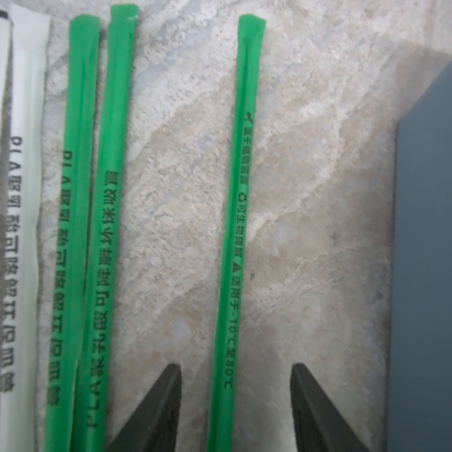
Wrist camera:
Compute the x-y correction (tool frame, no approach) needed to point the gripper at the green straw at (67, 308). 6.5 centimetres to the left, 1.9 centimetres up
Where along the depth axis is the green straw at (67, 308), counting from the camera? Around 9.7 centimetres
